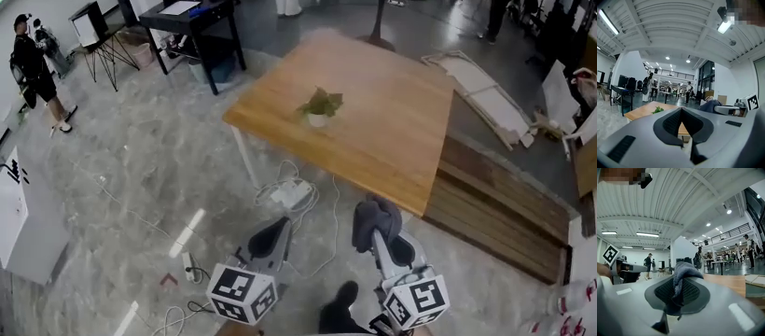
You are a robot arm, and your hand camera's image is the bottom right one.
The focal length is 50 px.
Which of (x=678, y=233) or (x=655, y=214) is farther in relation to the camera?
(x=678, y=233)

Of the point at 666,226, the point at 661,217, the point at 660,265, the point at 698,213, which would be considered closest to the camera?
the point at 698,213

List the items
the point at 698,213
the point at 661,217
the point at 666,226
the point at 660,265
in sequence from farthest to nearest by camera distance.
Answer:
1. the point at 660,265
2. the point at 666,226
3. the point at 661,217
4. the point at 698,213

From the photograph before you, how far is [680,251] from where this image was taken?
14.369 feet

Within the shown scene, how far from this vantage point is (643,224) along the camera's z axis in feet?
6.457

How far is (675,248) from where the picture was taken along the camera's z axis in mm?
4094

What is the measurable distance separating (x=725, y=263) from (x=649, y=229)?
6.404 m

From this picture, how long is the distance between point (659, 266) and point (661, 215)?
2.878m

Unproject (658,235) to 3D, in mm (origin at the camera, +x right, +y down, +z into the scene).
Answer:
(-1256, -897, 2618)

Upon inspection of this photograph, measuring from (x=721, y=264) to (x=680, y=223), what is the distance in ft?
8.149

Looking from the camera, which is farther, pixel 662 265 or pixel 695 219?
pixel 662 265

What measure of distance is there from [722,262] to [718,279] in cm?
86.1

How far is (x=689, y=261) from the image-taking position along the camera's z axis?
3.941 m

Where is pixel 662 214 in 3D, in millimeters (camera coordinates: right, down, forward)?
(-702, -1435, 1598)

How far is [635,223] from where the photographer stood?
1.712 m

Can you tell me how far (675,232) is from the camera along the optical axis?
3.087 metres

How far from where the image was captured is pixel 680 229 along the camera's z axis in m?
2.505

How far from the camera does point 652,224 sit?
2.091 metres

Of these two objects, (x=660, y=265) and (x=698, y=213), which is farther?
(x=660, y=265)

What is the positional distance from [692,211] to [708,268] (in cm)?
365.6

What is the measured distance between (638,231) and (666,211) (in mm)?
2172

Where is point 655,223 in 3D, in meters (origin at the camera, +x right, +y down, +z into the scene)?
(-1.055, -1.178, 1.793)

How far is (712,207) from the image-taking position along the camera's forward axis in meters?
1.159
